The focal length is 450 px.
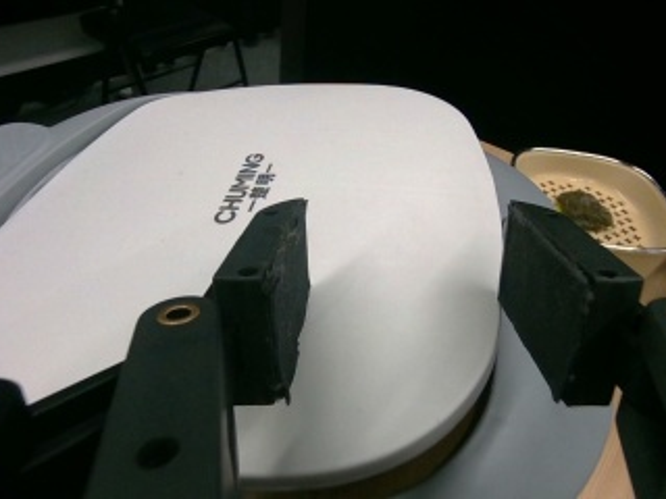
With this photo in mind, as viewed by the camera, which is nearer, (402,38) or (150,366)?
(150,366)

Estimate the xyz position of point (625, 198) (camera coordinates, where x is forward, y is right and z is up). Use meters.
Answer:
(0.410, 0.282, 0.049)

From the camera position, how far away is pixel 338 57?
1.42m

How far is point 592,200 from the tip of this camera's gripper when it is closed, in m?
0.37

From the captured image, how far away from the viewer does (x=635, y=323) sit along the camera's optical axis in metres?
0.07

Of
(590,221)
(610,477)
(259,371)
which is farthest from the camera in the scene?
(590,221)

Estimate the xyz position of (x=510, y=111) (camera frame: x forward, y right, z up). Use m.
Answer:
(1.071, 0.437, 0.340)

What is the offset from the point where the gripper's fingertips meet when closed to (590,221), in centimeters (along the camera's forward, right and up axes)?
(27.3, 20.9, 2.7)

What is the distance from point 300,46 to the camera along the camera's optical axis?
151.2 cm

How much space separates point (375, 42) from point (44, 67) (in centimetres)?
121.1

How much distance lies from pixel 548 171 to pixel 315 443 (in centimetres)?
42.0

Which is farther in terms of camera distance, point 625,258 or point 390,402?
point 625,258

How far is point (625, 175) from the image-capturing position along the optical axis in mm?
410

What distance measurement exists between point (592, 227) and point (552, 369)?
1.153ft

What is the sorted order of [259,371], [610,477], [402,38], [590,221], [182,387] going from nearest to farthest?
[182,387] → [259,371] → [610,477] → [590,221] → [402,38]

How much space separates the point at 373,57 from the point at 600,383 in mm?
1367

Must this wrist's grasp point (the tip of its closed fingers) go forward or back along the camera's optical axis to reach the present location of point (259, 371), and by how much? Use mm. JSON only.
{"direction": "back", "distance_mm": 28}

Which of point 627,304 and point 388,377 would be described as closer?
point 627,304

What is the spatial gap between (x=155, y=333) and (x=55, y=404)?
0.60 inches

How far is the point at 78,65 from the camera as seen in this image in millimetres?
1798

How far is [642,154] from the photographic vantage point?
895 mm

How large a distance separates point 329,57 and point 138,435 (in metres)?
1.52

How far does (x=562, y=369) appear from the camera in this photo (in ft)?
0.26

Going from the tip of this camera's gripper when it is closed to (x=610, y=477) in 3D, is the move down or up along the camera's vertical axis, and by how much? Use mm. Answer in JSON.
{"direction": "down", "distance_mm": 175}

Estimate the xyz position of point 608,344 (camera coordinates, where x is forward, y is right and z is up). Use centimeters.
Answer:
(7.5, 4.8, -1.7)

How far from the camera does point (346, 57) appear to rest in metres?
1.39

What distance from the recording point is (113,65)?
6.195ft
